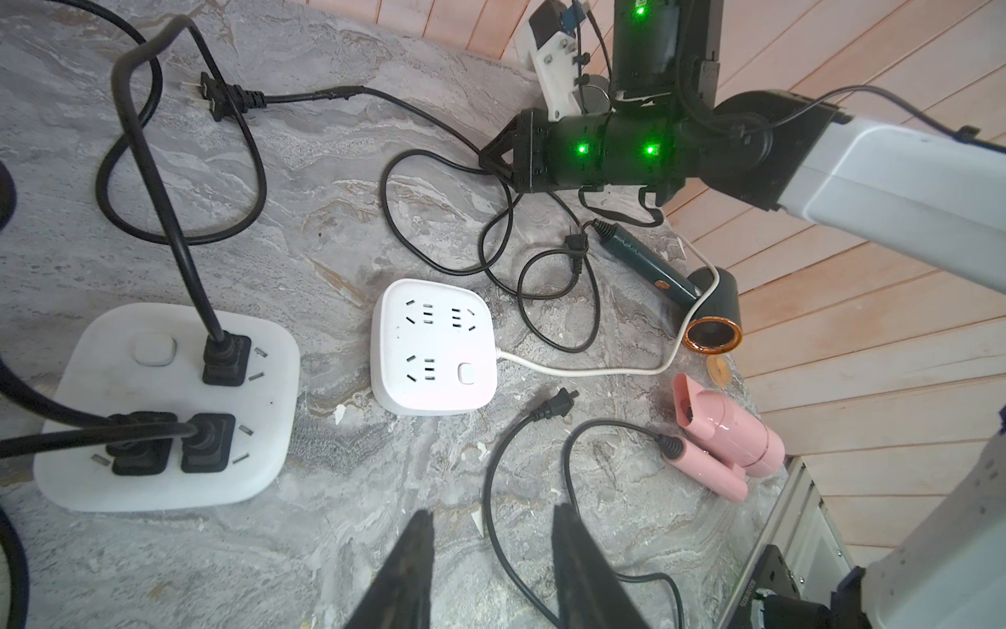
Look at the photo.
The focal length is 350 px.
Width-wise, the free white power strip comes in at 0.098 metres.
